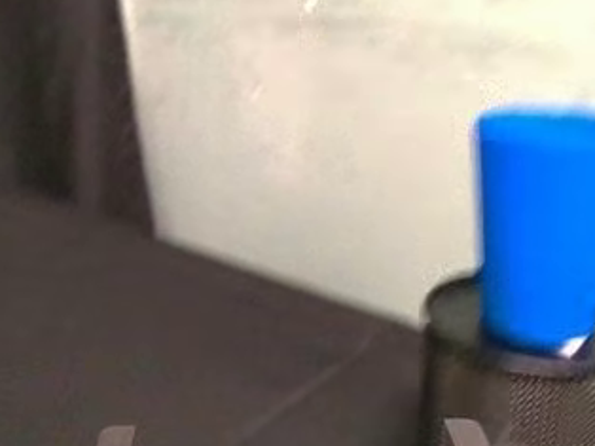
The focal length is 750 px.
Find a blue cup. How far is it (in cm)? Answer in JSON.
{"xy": [559, 167], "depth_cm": 25.5}
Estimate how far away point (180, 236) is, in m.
1.096
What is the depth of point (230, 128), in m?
0.968
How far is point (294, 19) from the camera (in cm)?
85.0
